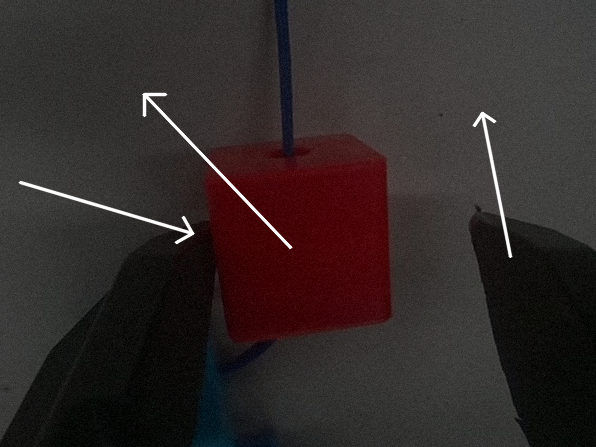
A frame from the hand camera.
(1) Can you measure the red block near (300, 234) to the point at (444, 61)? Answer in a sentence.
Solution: In the real scene, the red block near (300, 234) and the point at (444, 61) are separated by 0.048 m, point to point.
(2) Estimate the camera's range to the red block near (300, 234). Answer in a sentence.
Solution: From the lens, the red block near (300, 234) is about 0.086 m away.
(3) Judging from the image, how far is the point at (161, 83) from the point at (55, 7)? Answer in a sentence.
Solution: distance from the point at (161, 83) to the point at (55, 7) is roughly 0.023 m
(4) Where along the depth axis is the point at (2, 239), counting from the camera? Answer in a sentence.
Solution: The z-distance from the camera to the point at (2, 239) is 0.106 m.
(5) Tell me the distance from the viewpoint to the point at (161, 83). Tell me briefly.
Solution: The camera depth at the point at (161, 83) is 0.099 m.
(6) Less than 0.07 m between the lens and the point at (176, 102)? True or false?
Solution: false
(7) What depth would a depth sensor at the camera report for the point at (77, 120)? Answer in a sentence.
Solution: The camera sees the point at (77, 120) at a depth of 0.100 m.
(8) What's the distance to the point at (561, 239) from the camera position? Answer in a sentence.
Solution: Along the camera's viewing axis, the point at (561, 239) is 0.082 m out.
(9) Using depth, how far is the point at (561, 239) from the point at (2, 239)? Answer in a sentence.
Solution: Measured in 3D, the distance from the point at (561, 239) to the point at (2, 239) is 0.103 m.
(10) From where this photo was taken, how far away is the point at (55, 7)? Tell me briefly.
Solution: The point at (55, 7) sits 0.092 m from the camera.
